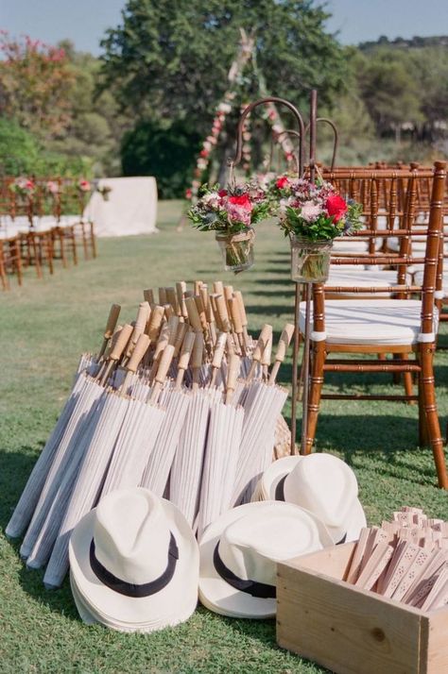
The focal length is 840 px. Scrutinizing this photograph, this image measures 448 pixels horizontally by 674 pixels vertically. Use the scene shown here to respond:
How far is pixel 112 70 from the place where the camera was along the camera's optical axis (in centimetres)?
3112

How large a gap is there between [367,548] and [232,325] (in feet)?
3.42

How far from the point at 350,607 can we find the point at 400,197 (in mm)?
5080

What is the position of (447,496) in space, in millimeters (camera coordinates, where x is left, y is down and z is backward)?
(-851, 607, -3182)

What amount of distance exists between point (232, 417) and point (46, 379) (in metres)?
2.76

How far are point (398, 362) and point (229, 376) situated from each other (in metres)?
0.96

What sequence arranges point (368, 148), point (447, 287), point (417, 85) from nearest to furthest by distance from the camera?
point (447, 287)
point (368, 148)
point (417, 85)

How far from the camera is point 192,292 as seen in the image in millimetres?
3283

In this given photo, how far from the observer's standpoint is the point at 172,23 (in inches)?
1161

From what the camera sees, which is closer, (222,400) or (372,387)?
(222,400)

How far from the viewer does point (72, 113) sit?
38125 mm

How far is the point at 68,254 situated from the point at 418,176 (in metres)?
11.2

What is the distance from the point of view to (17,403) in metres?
4.63

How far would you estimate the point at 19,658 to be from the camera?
7.14 ft

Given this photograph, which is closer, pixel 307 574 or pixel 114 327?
pixel 307 574

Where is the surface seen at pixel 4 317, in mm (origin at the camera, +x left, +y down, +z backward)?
(2008, -177, -7633)

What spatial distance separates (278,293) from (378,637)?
664 cm

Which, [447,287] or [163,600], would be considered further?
[447,287]

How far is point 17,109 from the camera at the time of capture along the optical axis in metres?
30.7

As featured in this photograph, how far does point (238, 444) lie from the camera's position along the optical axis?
2.67m

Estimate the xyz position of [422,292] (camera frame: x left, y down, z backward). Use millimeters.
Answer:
(-769, -174, -3229)

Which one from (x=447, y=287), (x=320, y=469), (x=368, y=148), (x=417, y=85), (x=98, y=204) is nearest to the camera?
(x=320, y=469)

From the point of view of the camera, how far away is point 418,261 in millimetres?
3199
